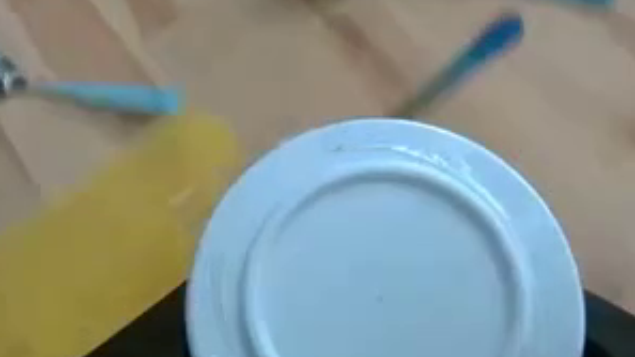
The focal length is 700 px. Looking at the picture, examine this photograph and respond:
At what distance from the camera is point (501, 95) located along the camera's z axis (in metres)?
0.371

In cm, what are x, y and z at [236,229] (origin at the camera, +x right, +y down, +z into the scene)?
(-0.9, 0.6, 8.1)

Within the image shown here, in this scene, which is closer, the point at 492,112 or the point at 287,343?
the point at 287,343

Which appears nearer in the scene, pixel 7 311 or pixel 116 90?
pixel 7 311

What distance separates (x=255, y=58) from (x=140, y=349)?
34.1cm

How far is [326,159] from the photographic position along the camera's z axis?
0.083 m

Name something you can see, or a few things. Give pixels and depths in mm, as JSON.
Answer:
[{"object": "white-lidded jar", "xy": [383, 315], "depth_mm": 76}]

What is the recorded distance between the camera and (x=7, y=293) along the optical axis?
0.365m

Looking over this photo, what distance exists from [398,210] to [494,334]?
17 millimetres

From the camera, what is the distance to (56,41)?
17.21 inches

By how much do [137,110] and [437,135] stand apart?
1.114ft

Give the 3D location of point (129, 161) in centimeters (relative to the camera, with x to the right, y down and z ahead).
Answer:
(-8.7, -0.8, 32.3)

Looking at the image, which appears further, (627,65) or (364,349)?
(627,65)

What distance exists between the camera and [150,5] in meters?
0.438

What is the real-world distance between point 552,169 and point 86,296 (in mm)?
245

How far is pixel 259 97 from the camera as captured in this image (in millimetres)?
395

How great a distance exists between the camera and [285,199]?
0.080 meters

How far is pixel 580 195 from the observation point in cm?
34.0
